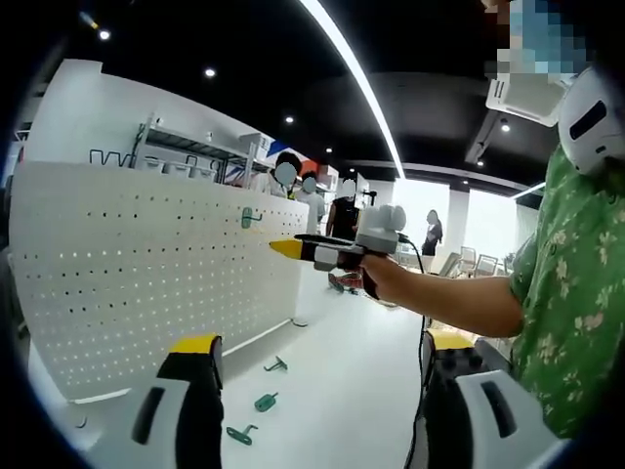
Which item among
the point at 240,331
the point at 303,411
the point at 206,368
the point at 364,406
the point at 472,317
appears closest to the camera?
the point at 206,368

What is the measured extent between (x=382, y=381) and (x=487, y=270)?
4.249 metres

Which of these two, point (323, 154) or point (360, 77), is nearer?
point (360, 77)

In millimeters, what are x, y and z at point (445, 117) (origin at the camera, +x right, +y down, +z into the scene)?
(1972, -1906, 2357)

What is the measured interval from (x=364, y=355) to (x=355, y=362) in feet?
0.155

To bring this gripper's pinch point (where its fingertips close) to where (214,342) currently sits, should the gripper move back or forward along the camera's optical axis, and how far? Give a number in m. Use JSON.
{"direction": "back", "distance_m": 0.034}

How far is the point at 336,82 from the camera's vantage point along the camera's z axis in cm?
216.0

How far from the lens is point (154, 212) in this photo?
0.231 metres

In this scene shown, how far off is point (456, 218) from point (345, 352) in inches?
233.04

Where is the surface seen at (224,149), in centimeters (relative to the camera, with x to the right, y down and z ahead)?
(-117.8, -112.3, 218.4)

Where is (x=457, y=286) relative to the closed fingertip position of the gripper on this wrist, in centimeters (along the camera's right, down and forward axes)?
(19.2, 1.4, 10.8)

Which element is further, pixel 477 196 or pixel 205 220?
pixel 477 196

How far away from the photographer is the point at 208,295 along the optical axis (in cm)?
34.5

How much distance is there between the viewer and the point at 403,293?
0.277 meters

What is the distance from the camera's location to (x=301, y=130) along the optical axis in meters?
3.877

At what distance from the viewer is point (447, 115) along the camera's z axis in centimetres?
228.8

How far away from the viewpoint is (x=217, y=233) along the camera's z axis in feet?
1.141

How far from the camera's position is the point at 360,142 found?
417.0 centimetres

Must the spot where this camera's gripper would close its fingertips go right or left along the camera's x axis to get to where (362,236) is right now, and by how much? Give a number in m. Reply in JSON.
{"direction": "right", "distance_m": 0.066}

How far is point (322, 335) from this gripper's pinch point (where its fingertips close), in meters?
0.498

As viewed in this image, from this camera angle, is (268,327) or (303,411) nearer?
(303,411)

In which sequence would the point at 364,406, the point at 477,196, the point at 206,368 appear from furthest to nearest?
the point at 477,196 > the point at 364,406 > the point at 206,368

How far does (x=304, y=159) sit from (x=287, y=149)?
0.706 metres

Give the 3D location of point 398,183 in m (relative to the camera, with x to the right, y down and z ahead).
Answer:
(2.411, -1.720, 5.783)

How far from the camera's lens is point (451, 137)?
289.6cm

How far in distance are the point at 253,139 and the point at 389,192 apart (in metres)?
4.435

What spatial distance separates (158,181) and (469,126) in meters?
3.809
